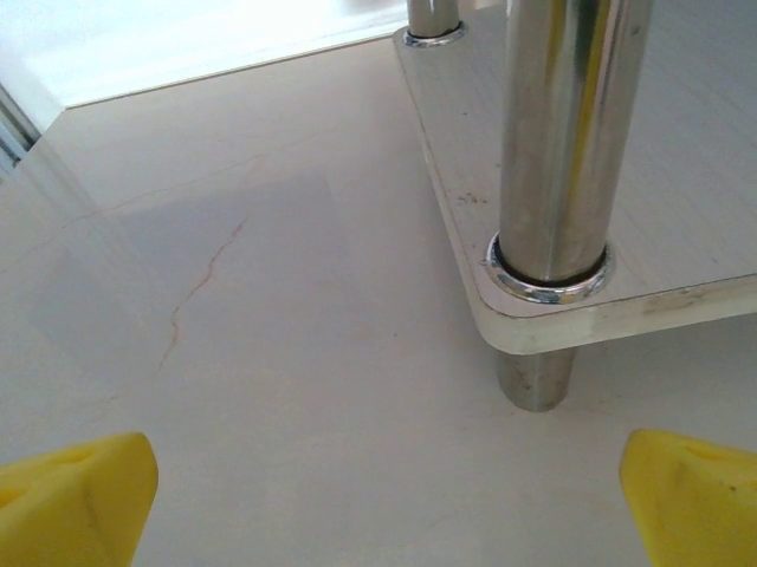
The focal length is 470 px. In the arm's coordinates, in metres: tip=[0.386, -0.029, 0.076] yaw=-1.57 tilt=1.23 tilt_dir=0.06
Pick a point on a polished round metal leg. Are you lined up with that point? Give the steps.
Polished round metal leg: pixel (535, 380)
Where the gripper would land if lowered straight down: (420, 545)
Error right in the picture ≈ 0.041 m
Error up in the picture ≈ 0.041 m
Picture right, in the arm's axes = (cos(yaw), sin(yaw)) = (cos(-1.57), sin(-1.57)) = (0.001, -1.000)
Picture up, in the arm's axes = (-sin(yaw), cos(yaw)) = (1.000, 0.001)
Move = error right × picture right + error up × picture up = 0.041 × (0.001, -1.000) + 0.041 × (1.000, 0.001) = (0.041, -0.041) m
New position = tip + move = (0.386, -0.029) + (0.041, -0.041) = (0.427, -0.070) m
Length of the move = √(0.041² + (-0.041)²) = 0.058 m
Lined up (within 0.02 m)? 0.058 ≥ 0.02, so no
